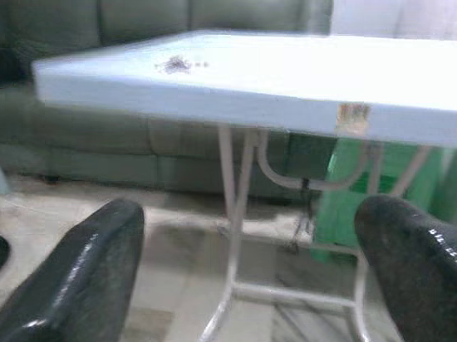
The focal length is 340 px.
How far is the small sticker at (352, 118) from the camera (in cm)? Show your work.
True span: about 3.2 cm
Opposite edges: (351, 132), (354, 103)
Apparent span = sqrt((354 - 351)^2 + (132 - 103)^2) = 29 px
Depth = focal length * true span / apparent span = 340 * 3.2 / 29 = 37.5 cm
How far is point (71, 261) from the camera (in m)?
0.064
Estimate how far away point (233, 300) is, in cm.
102.0
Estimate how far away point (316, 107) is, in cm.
34.6
